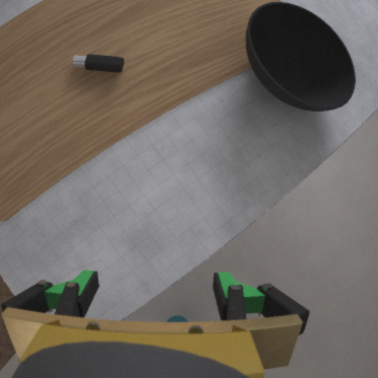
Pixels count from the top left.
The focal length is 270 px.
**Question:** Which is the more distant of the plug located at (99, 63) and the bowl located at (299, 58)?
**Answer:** That's the bowl.

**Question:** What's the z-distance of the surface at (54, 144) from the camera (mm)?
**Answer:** I'd say 247 millimeters.

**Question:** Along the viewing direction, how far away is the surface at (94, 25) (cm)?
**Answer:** Looks like 26.6 centimeters.

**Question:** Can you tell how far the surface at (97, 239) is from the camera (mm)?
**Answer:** The surface at (97, 239) sits about 249 millimeters away.

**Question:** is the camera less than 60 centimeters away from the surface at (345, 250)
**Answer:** No.

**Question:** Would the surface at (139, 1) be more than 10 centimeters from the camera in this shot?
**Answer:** Yes.

